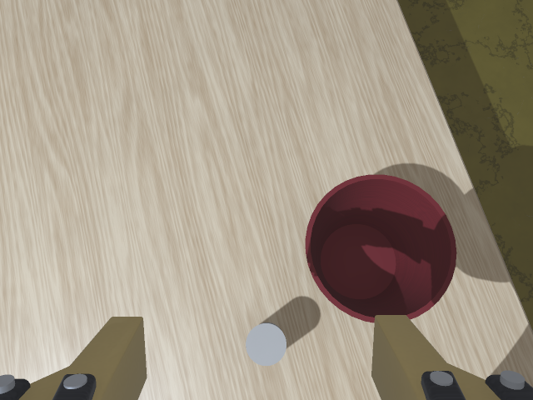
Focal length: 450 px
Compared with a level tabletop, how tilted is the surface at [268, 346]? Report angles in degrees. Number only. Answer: 0
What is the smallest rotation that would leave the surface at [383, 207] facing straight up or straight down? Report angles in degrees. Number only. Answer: 80
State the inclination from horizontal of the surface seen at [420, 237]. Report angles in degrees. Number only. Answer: 80
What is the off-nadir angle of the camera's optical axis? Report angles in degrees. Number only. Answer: 15
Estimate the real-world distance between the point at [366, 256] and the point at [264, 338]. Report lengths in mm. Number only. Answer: 103
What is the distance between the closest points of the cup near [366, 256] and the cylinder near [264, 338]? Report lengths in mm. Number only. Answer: 35
